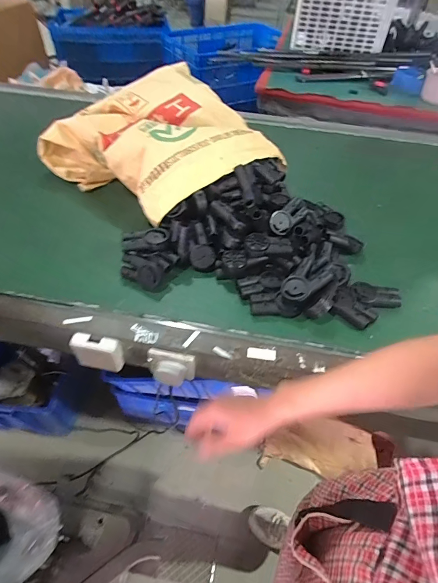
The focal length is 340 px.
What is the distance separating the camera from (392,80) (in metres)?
1.33

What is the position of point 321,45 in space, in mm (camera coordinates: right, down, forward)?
(414, -992, 1378)

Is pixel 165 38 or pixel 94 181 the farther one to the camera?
pixel 165 38

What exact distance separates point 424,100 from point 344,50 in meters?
0.39

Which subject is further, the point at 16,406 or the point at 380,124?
the point at 380,124

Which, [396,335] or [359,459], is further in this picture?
[359,459]

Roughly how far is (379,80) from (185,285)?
121.5 centimetres

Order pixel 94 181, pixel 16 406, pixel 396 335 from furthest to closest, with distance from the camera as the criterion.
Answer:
pixel 16 406, pixel 94 181, pixel 396 335

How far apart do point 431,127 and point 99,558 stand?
5.877ft

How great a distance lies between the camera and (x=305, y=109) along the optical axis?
1.28m

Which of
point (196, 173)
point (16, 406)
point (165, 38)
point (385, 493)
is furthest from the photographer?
point (165, 38)

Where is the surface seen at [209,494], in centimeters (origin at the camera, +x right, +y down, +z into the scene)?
(-3.1, 70.0, 117.5)

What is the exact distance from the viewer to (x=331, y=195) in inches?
44.33

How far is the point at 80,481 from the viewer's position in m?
1.15

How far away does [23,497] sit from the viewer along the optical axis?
491 millimetres

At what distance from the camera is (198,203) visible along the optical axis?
0.76 m

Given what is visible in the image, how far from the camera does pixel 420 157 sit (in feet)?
3.78

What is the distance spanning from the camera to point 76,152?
0.94m

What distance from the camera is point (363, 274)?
80.9 cm

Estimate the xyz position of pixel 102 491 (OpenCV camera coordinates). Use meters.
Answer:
(-0.389, 0.671, 1.146)

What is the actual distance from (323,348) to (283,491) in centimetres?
80.6

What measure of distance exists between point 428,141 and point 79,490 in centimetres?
171.7

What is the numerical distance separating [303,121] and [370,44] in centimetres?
52.8
